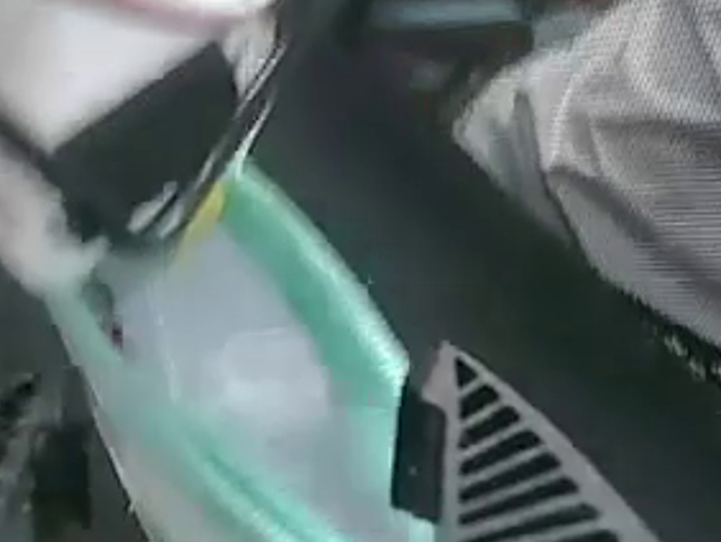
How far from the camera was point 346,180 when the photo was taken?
1.715 feet

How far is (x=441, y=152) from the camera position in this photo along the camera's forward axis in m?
0.565

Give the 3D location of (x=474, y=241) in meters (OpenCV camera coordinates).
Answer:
(0.050, -0.013, 0.526)

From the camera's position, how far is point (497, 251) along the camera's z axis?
1.725ft

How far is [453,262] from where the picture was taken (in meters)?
0.511

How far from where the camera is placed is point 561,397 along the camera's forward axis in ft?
1.560

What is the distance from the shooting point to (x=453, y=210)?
53.6 centimetres

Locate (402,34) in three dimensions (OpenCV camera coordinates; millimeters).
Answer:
(23, -127, 627)

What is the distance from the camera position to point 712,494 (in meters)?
0.469

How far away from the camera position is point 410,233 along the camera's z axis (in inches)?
20.20

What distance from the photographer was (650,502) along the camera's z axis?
454 mm

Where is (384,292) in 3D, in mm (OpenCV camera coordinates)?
(10, 9, 481)
